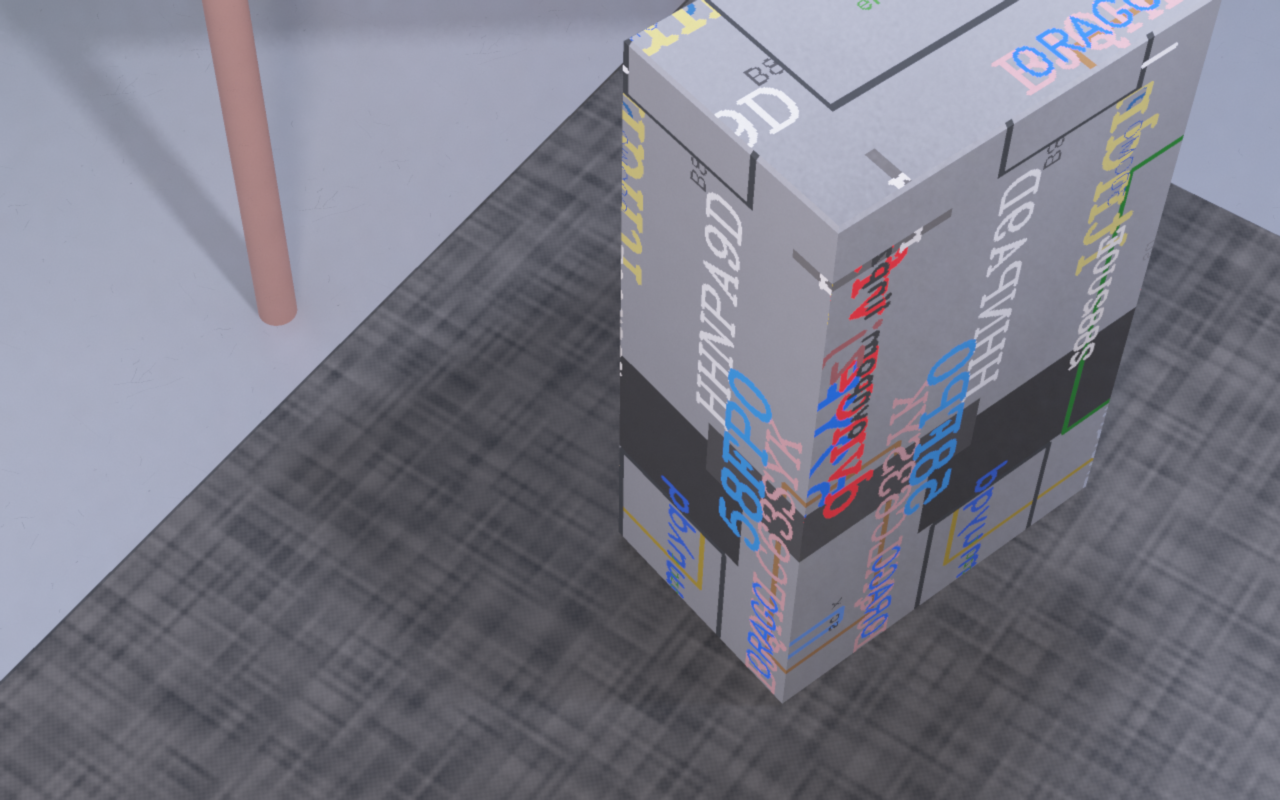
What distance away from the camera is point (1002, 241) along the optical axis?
1.584 ft

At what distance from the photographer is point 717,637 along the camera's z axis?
583 millimetres

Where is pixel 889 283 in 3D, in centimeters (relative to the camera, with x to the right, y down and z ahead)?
(4.8, -2.2, 46.2)

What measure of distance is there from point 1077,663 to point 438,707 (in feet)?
0.50

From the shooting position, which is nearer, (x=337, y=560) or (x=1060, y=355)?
(x=1060, y=355)

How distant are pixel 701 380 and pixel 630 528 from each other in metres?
0.09

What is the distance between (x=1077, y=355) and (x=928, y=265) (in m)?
0.09

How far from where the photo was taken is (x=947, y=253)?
0.47 m

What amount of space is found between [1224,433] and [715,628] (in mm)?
146

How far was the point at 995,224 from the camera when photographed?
0.48 m

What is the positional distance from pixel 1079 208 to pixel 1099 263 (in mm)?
29

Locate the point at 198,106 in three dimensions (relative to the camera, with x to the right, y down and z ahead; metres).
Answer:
(-0.340, -0.226, 1.856)

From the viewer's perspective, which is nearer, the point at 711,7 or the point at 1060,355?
the point at 711,7

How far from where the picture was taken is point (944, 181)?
17.69 inches

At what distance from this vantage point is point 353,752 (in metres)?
0.56

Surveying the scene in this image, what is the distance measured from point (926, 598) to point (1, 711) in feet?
0.73

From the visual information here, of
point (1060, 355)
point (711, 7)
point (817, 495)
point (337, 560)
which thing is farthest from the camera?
point (337, 560)

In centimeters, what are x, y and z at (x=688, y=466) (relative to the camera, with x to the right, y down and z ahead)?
(1.1, 1.5, 54.4)

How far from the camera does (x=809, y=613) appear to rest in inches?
21.46

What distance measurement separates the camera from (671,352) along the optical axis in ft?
1.71

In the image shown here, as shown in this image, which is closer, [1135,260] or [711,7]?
[711,7]

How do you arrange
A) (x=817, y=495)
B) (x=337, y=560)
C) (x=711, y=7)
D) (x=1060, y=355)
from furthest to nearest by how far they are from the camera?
(x=337, y=560) > (x=1060, y=355) > (x=817, y=495) > (x=711, y=7)

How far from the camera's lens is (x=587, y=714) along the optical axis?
1.868 ft
